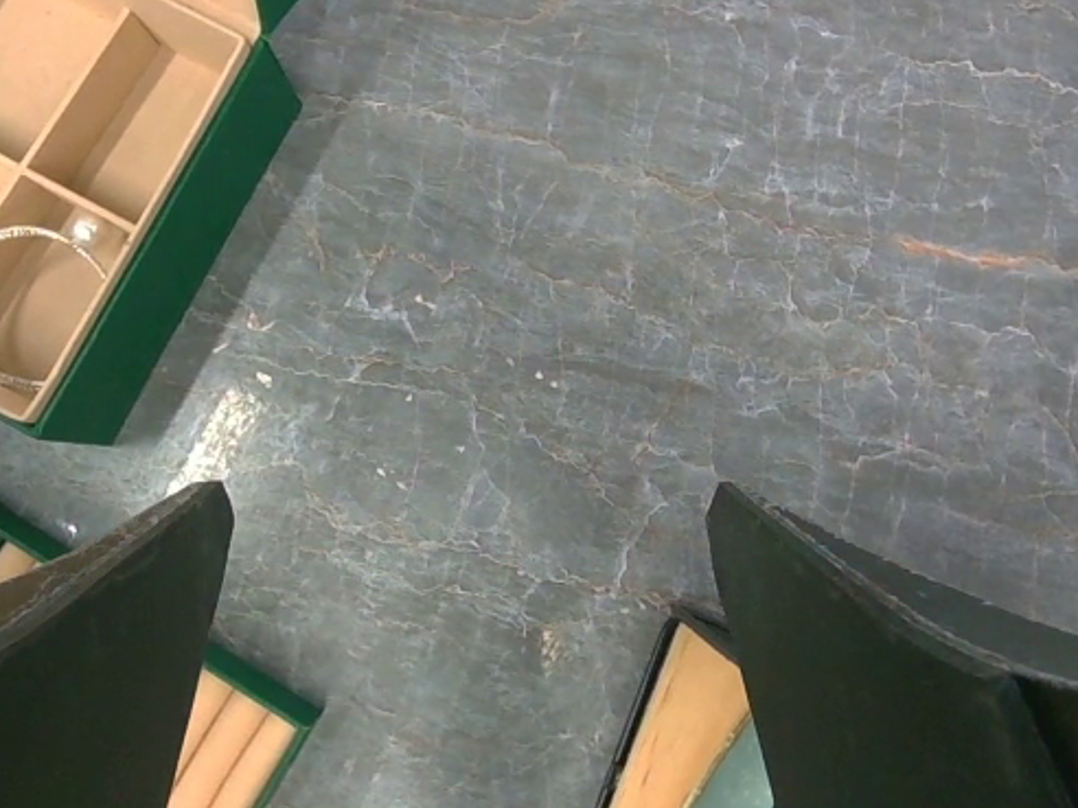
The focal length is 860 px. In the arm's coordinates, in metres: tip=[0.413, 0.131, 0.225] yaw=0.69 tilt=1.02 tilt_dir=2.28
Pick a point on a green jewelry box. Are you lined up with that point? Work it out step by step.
Green jewelry box: pixel (23, 38)
Spot straight below the gripper: (486, 515)
Error right in the picture ≈ -0.209 m
Error up in the picture ≈ 0.212 m
Picture right, in the arm's axes = (cos(yaw), sin(yaw)) = (cos(0.69), sin(0.69)) = (0.771, 0.637)
Picture up, in the arm's axes = (-sin(yaw), cos(yaw)) = (-0.637, 0.771)
Move = error right × picture right + error up × picture up = -0.209 × (0.771, 0.637) + 0.212 × (-0.637, 0.771) = (-0.296, 0.030) m
Target = tip + move = (0.413, 0.131) + (-0.296, 0.030) = (0.117, 0.161) m
Length of the move = √((-0.296)² + 0.030²) = 0.298 m
Lined up (within 0.02 m)? 0.298 ≥ 0.02, so no
